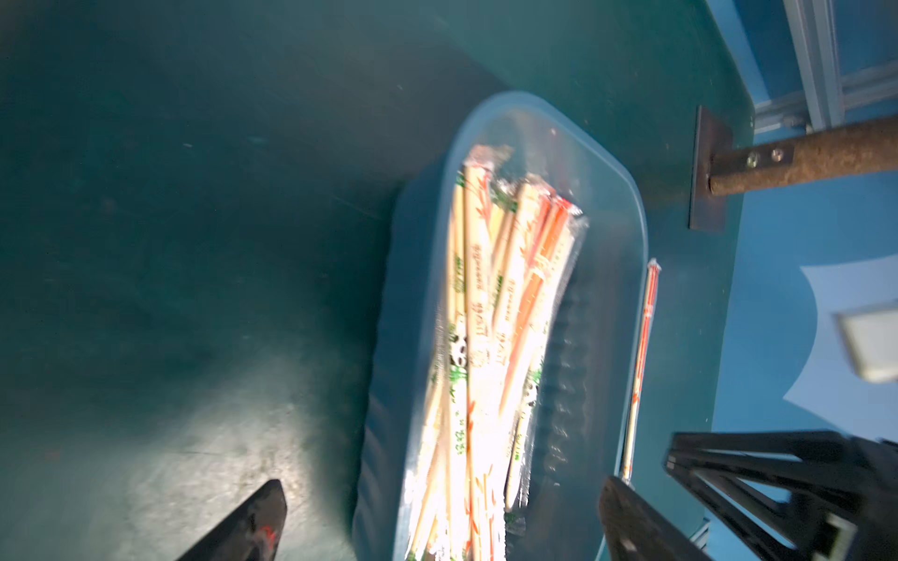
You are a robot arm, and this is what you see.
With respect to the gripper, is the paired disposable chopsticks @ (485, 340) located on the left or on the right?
right
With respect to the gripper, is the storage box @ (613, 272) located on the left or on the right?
right
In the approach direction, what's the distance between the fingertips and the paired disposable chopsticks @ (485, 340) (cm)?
8.5 centimetres
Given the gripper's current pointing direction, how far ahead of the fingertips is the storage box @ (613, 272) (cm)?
12.6 centimetres
